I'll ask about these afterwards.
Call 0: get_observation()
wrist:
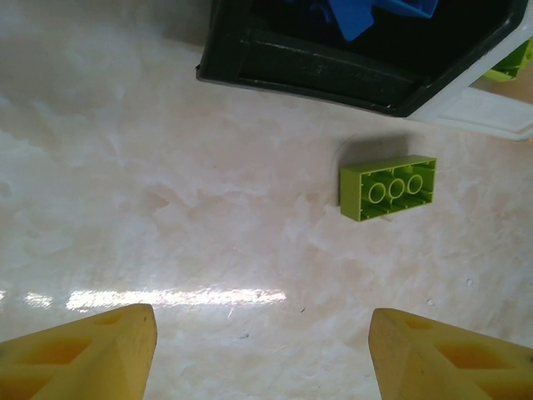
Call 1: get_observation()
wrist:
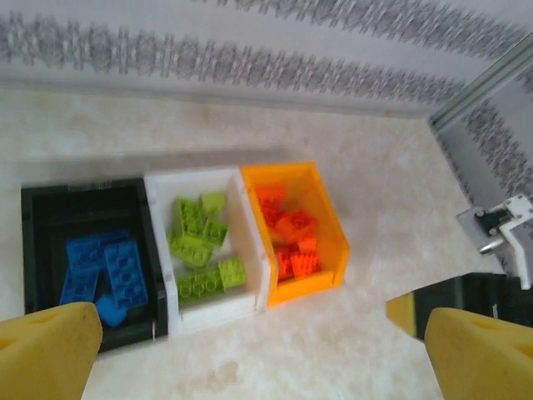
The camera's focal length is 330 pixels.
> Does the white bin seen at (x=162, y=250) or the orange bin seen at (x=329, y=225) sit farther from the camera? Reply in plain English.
Between the orange bin seen at (x=329, y=225) and the white bin seen at (x=162, y=250), the one that lies farther from the camera is the orange bin.
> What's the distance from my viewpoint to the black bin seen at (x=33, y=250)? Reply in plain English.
In this image, the depth of the black bin seen at (x=33, y=250) is roughly 12.1 in.
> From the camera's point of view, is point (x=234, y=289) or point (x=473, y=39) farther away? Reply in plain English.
Of point (x=473, y=39) and point (x=234, y=289), the one farther from the camera is point (x=473, y=39).
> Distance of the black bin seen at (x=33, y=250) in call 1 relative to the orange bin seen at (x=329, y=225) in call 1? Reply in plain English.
The orange bin seen at (x=329, y=225) in call 1 and the black bin seen at (x=33, y=250) in call 1 sit about 13.6 in from each other.
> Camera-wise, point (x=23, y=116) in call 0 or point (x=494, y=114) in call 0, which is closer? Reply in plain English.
Checking point (x=23, y=116) in call 0 against point (x=494, y=114) in call 0, the one with less depth is point (x=23, y=116) in call 0.
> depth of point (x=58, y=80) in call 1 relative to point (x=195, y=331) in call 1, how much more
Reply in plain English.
Point (x=58, y=80) in call 1 is more remote from the camera than point (x=195, y=331) in call 1 by 3.0 in.
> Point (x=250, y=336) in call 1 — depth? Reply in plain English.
The z-distance from the camera to point (x=250, y=336) in call 1 is 16.5 in.
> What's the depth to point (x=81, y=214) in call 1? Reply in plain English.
In camera coordinates, point (x=81, y=214) in call 1 has a depth of 15.5 in.
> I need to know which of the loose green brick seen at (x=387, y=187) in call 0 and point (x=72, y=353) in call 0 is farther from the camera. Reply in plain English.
Of the loose green brick seen at (x=387, y=187) in call 0 and point (x=72, y=353) in call 0, the one with the larger depth is the loose green brick seen at (x=387, y=187) in call 0.
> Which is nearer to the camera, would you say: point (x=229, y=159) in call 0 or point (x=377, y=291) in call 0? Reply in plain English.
Of point (x=229, y=159) in call 0 and point (x=377, y=291) in call 0, the one in front from the camera's view is point (x=229, y=159) in call 0.
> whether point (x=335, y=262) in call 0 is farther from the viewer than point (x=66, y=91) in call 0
Yep
